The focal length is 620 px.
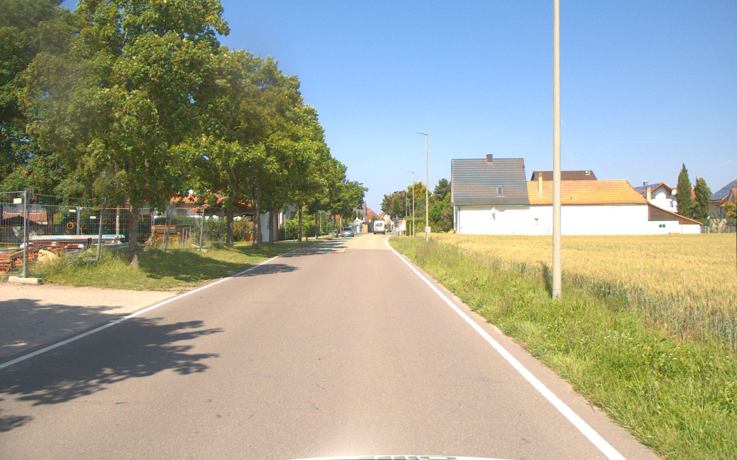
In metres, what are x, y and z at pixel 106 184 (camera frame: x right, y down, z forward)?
(-16.39, -2.42, 37.96)

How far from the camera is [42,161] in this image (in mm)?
39580

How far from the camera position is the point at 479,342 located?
8.14 m

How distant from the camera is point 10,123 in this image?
4708cm

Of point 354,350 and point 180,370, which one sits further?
point 354,350

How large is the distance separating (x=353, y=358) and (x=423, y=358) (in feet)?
2.67

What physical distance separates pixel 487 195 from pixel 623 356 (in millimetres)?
74483

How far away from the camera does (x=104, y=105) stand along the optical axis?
47.9 ft

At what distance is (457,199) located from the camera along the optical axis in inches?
3110

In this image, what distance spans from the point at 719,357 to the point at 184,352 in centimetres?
592

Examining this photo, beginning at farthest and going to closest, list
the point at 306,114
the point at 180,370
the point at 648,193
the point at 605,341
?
the point at 648,193
the point at 306,114
the point at 605,341
the point at 180,370

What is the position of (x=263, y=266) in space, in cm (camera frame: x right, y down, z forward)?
(-444, 152, 2476)

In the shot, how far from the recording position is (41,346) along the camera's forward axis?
26.1 ft

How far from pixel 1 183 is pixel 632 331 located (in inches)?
1610

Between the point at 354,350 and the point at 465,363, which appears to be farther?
the point at 354,350

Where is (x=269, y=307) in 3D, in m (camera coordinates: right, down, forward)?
(-1.97, 1.45, 11.60)

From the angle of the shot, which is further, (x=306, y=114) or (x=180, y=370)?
(x=306, y=114)

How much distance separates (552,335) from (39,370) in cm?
612

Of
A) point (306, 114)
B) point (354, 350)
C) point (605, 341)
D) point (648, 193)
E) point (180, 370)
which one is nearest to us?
point (180, 370)

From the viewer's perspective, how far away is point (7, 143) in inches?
1575

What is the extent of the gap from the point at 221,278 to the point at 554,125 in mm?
11895

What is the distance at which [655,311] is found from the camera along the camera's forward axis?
936 cm

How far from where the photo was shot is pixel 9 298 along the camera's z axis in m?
11.7
